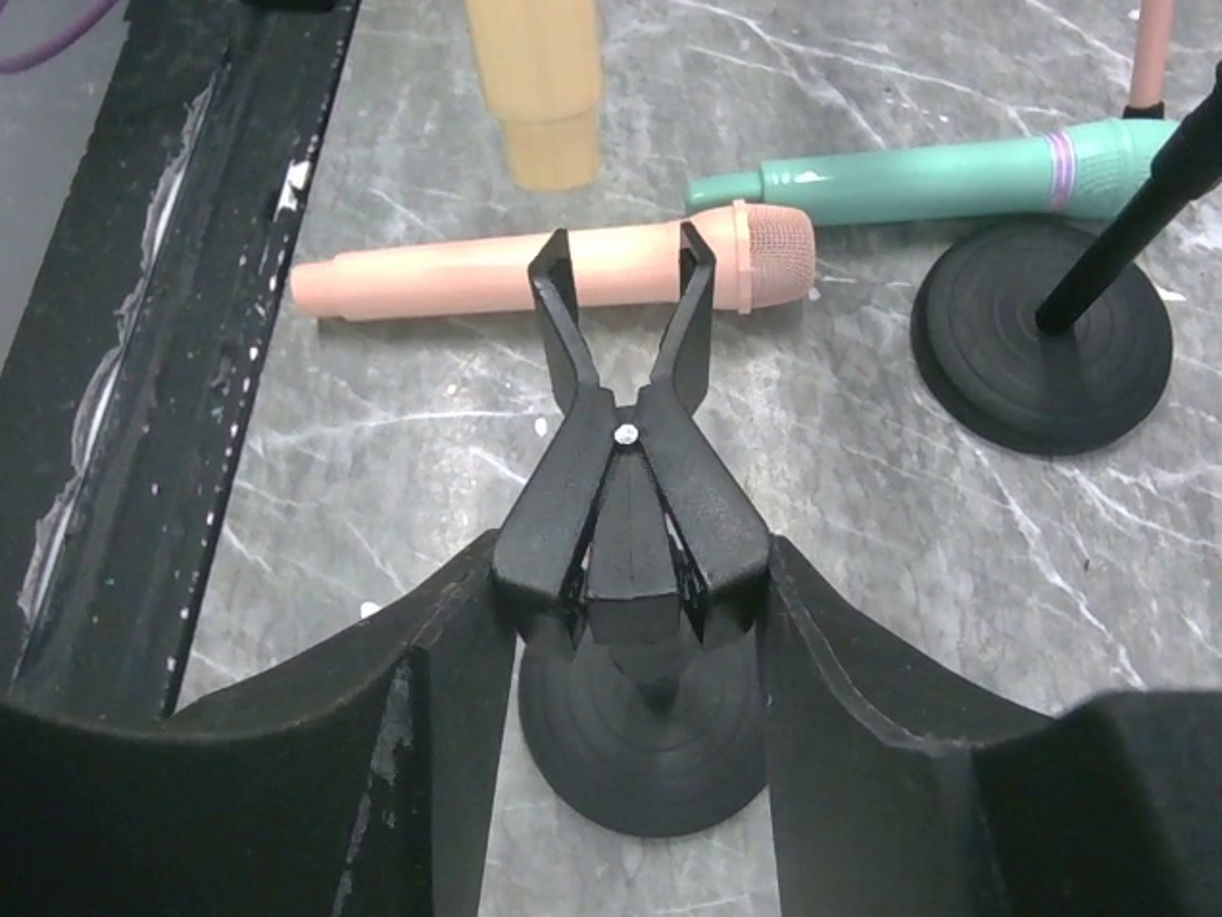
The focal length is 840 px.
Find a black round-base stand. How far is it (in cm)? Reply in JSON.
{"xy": [1050, 395], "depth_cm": 35.8}
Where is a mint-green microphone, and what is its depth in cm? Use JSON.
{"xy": [1073, 173], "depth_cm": 37.6}
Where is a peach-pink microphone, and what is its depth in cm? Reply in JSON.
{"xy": [444, 279], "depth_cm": 36.9}
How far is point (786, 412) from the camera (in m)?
0.38
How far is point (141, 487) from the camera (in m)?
0.36
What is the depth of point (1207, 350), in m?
0.38
